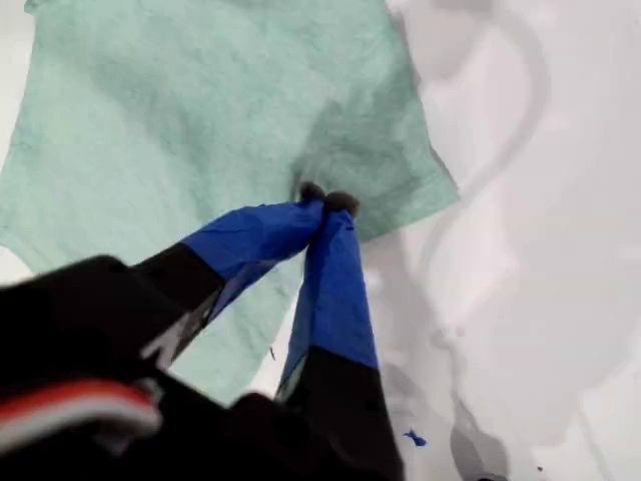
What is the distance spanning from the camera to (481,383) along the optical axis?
26.5 cm

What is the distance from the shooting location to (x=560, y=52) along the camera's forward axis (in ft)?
0.711

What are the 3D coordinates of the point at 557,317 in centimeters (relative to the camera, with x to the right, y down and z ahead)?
(11.8, 3.7, 24.4)

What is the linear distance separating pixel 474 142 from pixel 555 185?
0.042 meters

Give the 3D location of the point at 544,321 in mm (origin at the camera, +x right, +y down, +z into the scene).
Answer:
(113, 40, 247)

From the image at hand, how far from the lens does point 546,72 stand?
0.220 metres

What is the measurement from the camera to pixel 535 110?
22.5 centimetres

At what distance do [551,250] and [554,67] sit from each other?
0.083 meters

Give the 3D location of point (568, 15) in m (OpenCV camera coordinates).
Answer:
(0.108, -0.097, 0.213)

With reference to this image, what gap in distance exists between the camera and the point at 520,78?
0.735 ft

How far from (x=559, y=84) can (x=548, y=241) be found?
0.235 ft

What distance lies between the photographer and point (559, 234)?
23.5 centimetres

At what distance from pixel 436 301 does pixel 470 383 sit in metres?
0.049

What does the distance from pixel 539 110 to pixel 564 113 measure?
0.010m

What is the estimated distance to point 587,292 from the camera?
23.7 cm

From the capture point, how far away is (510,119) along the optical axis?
0.753ft

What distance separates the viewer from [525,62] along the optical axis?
222 mm
